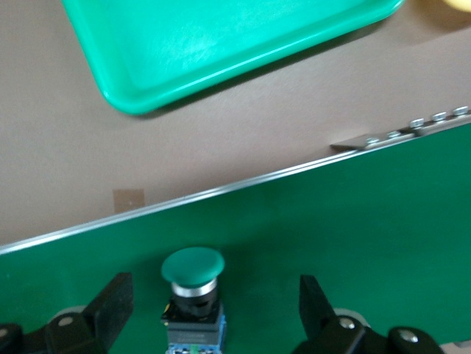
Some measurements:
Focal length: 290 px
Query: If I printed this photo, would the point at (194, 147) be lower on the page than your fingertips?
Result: no
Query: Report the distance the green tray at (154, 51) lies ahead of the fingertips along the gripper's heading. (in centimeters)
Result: around 9.8 centimeters
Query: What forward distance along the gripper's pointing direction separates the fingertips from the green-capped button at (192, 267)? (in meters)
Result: around 0.020 meters
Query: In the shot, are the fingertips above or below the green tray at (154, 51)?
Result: below
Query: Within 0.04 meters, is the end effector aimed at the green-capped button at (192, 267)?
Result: yes
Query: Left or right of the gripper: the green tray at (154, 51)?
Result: left
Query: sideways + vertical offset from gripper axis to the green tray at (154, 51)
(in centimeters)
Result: left by 5.9 centimeters; up by 15.7 centimeters
